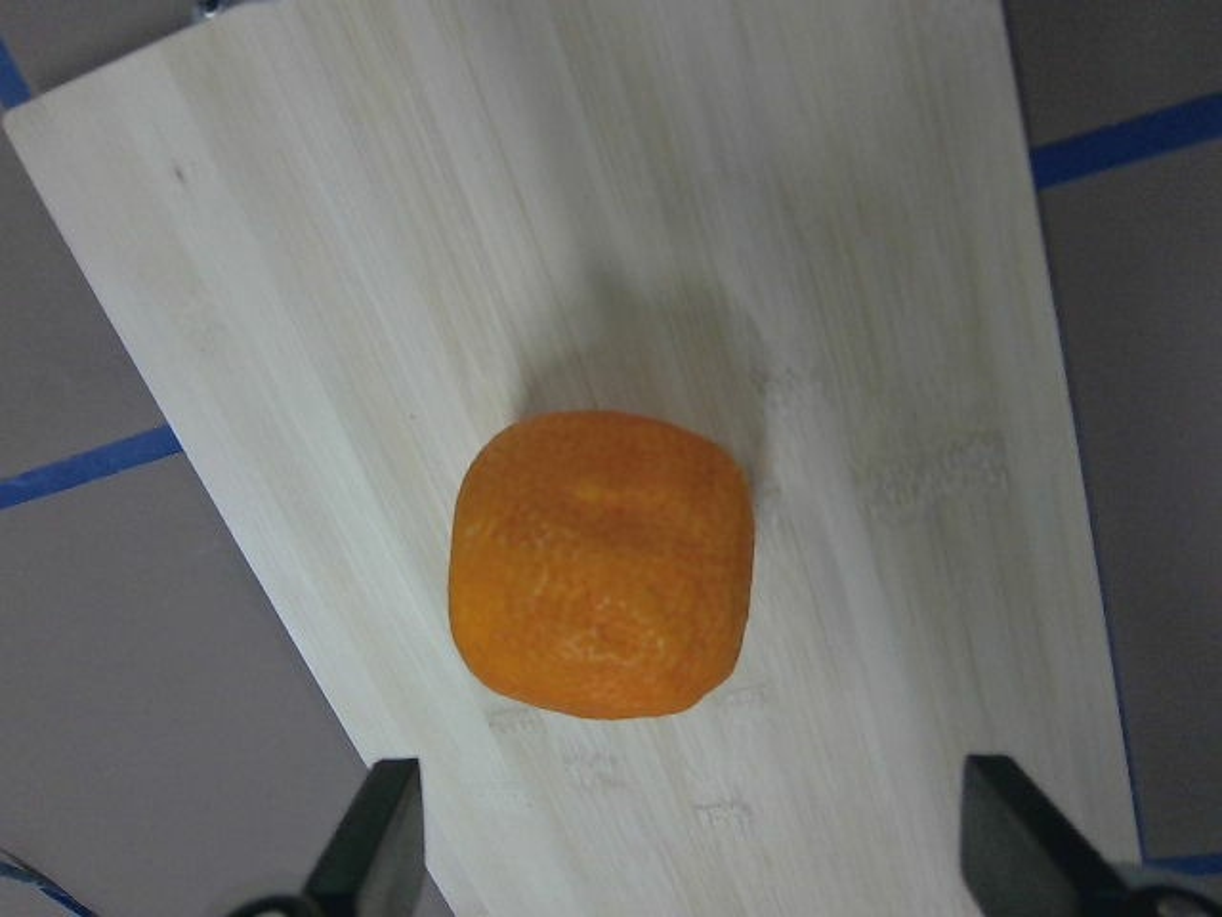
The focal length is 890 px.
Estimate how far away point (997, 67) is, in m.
0.189
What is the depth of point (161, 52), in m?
0.217
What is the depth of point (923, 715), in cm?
26.5
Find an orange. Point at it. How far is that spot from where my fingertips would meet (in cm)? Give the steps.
Where the fingertips would meet: pixel (684, 779), depth ~ 16.0 cm
Orange: pixel (604, 526), depth ~ 18.3 cm
Forward = object depth - fingertip depth = 18.3 - 16.0 = 2.3 cm
Right of the fingertips ~ -1.5 cm
Down from the fingertips ~ -4.4 cm
Total distance = sqrt(forward**2 + right**2 + down**2) = sqrt(2.3**2 + (-1.5)**2 + (-4.4)**2) = 5.2 cm
